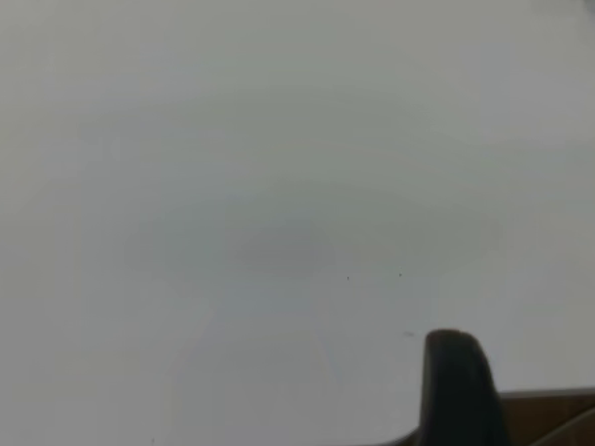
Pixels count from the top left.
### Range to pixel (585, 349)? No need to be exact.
Depth: 468 millimeters.

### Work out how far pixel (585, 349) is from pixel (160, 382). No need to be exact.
Looks like 243 millimeters.

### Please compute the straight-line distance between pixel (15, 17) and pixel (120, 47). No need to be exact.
approx 78 millimeters

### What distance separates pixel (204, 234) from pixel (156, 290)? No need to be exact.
roughly 45 millimeters

